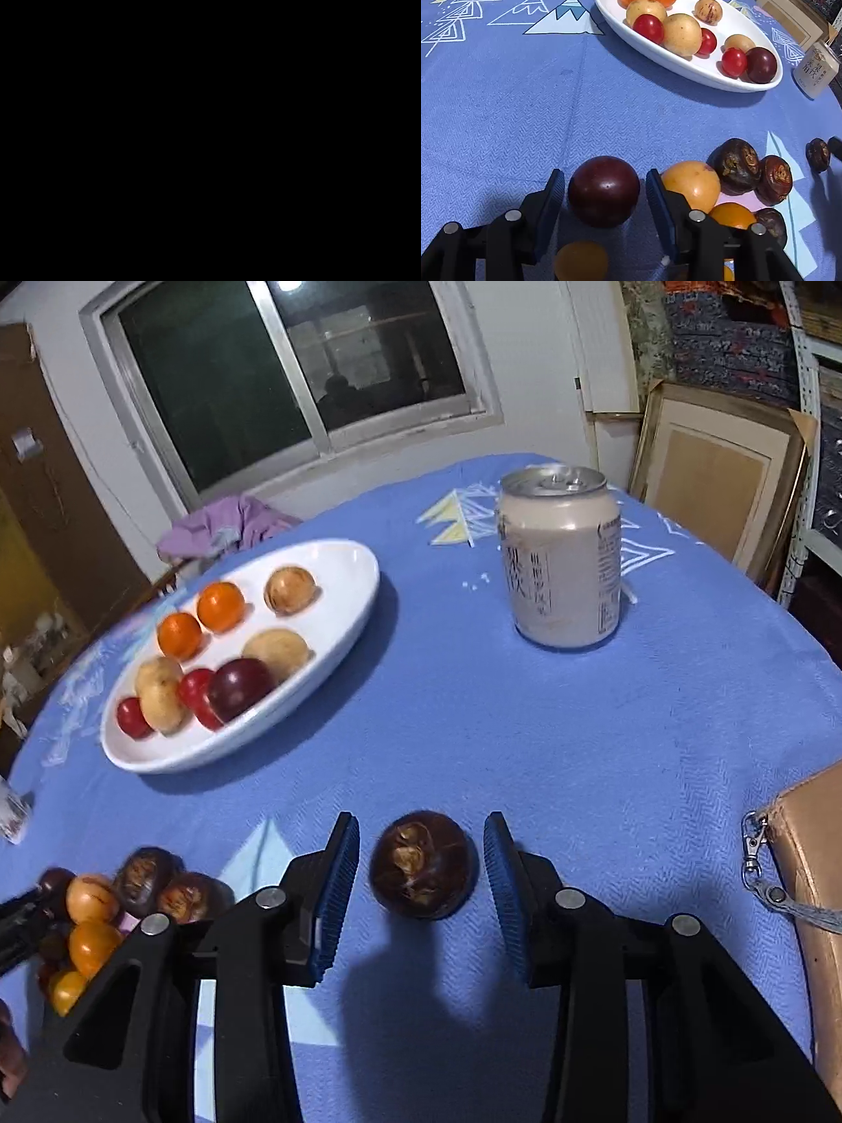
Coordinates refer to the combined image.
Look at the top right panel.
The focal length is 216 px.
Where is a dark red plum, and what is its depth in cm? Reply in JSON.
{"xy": [604, 191], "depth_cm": 9.9}
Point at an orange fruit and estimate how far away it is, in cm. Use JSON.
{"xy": [691, 185], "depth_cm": 10.8}
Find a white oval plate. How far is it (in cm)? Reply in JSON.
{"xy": [695, 71], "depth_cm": 15.5}
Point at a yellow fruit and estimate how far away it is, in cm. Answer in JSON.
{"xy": [580, 266], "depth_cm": 8.8}
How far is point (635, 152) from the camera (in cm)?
14.9
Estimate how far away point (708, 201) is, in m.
0.11
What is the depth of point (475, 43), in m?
0.20
